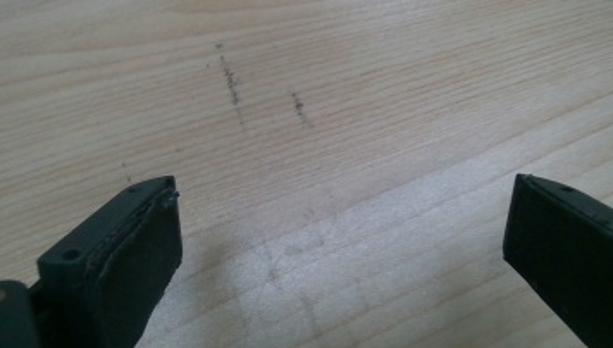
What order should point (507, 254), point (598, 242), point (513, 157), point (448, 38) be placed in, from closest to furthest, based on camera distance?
point (598, 242), point (507, 254), point (513, 157), point (448, 38)

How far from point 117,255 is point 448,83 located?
125mm

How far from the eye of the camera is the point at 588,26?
0.495ft

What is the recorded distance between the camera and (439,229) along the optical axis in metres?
0.119

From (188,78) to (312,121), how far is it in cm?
5.2

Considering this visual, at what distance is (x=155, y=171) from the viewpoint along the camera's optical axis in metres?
0.129

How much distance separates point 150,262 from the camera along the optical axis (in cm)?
7.7

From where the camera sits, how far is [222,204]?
12.3 centimetres

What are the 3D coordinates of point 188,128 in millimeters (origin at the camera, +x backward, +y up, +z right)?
(-135, 17, -43)

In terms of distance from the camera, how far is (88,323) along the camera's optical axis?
0.060 m

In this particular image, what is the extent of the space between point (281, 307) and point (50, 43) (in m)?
0.141

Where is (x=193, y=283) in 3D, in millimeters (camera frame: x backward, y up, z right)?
(-114, -33, -34)

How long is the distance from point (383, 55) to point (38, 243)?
13.8cm

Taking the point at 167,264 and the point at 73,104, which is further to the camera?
the point at 73,104

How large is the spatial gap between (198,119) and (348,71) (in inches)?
2.35

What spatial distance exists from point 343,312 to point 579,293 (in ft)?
0.193

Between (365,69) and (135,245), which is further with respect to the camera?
(365,69)

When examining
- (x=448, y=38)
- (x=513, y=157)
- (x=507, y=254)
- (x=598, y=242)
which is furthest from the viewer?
(x=448, y=38)

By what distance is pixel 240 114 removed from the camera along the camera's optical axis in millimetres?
137

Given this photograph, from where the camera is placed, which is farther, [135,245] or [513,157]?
[513,157]

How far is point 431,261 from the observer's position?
0.115 m

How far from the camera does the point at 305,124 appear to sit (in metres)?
0.135

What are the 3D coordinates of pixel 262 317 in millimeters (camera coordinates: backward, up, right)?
(-110, -42, -13)
